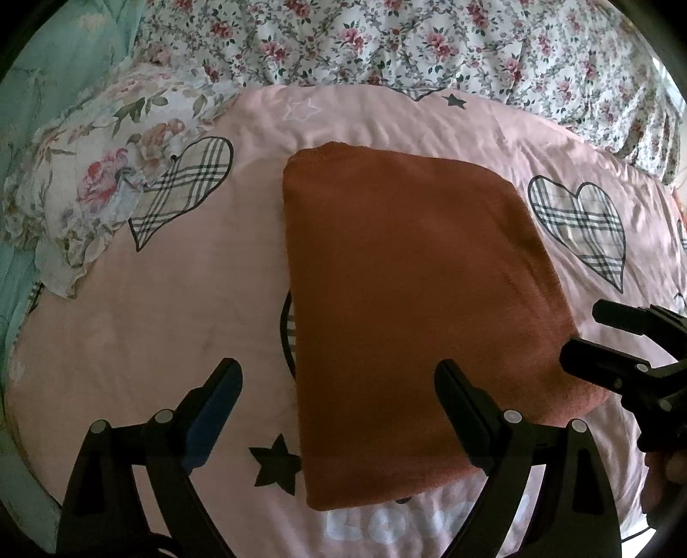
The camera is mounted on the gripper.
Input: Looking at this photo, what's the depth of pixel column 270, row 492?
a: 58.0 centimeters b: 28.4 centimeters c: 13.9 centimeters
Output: c: 13.9 centimeters
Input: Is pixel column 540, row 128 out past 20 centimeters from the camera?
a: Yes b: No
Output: a: Yes
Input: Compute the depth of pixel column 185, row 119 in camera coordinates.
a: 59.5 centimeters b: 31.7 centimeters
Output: b: 31.7 centimeters
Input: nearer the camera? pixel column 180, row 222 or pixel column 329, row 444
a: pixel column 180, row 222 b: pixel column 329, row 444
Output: b: pixel column 329, row 444
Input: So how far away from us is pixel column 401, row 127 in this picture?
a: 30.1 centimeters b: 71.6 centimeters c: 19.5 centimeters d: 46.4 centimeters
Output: a: 30.1 centimeters
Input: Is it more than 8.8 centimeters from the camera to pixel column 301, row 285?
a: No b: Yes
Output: b: Yes
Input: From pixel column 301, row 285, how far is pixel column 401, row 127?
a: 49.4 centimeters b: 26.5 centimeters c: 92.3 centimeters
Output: b: 26.5 centimeters
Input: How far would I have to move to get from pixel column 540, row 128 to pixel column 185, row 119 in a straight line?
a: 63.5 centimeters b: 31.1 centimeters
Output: a: 63.5 centimeters
